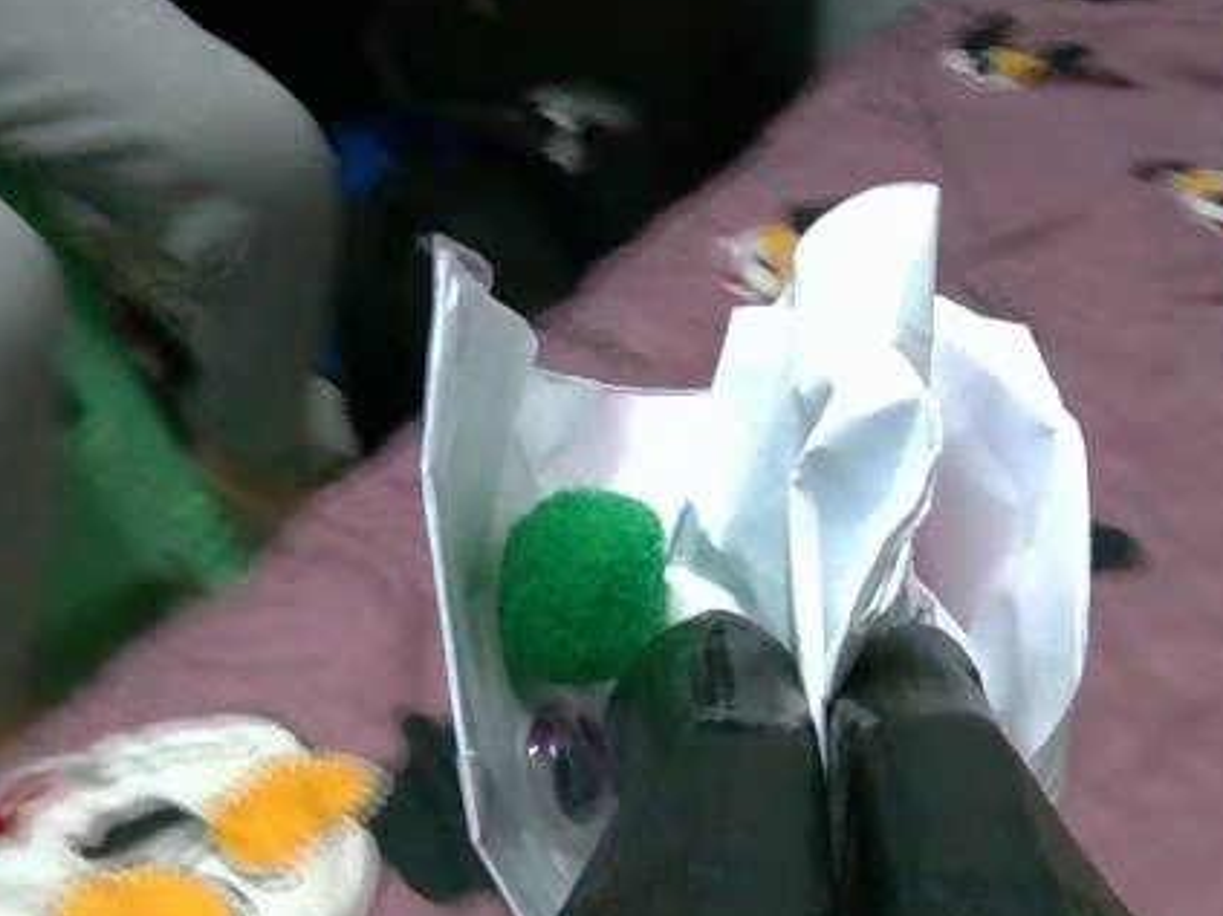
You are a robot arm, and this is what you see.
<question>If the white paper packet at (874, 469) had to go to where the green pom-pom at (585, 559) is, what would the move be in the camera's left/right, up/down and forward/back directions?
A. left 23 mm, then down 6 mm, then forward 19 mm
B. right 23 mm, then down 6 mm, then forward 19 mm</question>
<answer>A. left 23 mm, then down 6 mm, then forward 19 mm</answer>
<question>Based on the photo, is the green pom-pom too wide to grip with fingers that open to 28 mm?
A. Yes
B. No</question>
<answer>B. No</answer>
